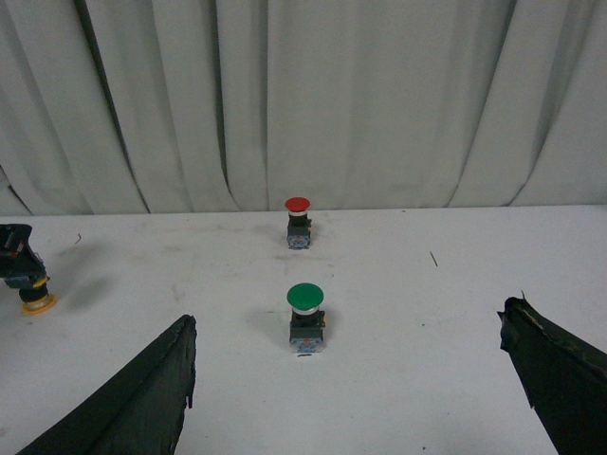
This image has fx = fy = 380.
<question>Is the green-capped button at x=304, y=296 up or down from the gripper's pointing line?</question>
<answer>down</answer>
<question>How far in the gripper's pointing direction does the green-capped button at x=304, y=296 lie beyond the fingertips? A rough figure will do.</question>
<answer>~0.23 m</answer>
